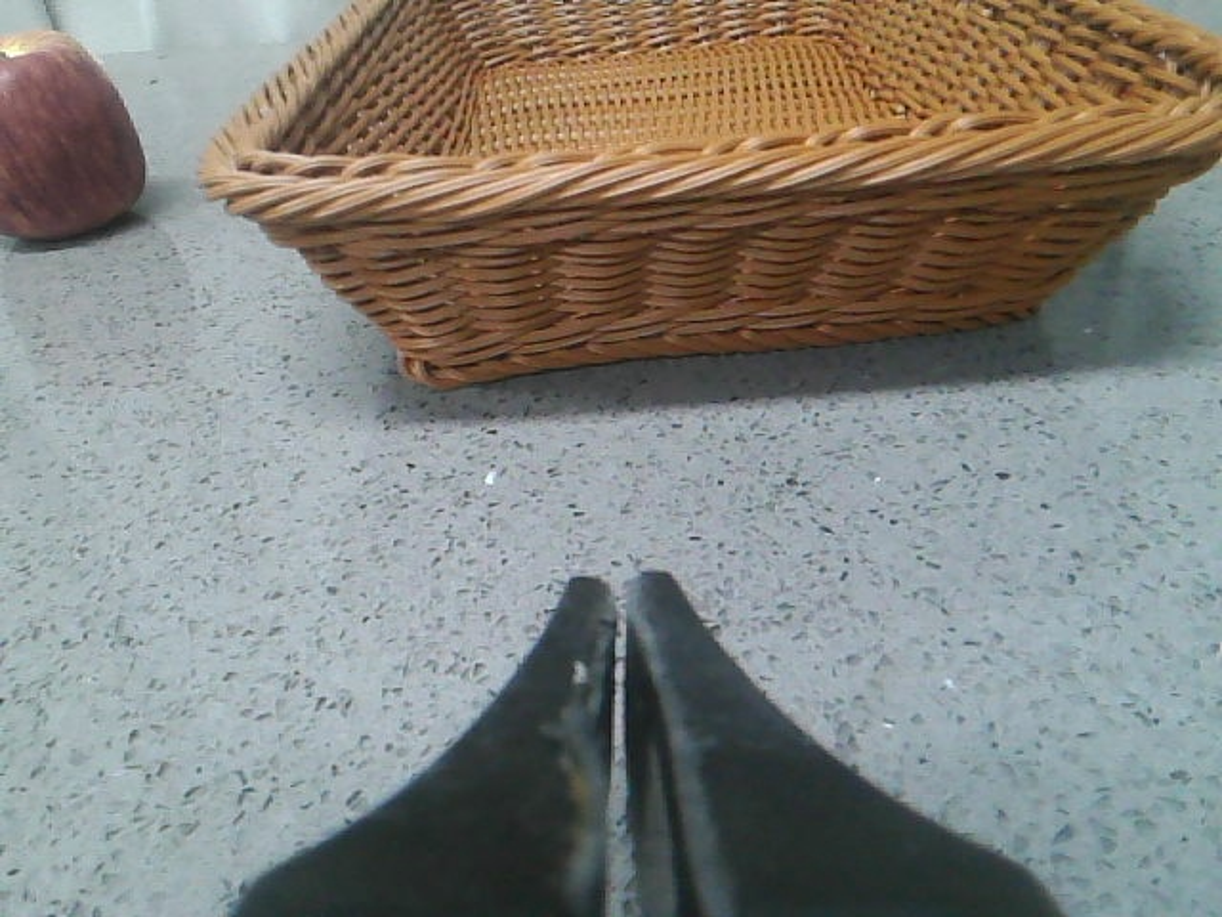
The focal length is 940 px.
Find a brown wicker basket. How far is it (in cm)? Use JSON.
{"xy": [726, 172], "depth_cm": 18.8}
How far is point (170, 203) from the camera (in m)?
0.382
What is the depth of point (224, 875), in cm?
14.3
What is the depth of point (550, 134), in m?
0.381
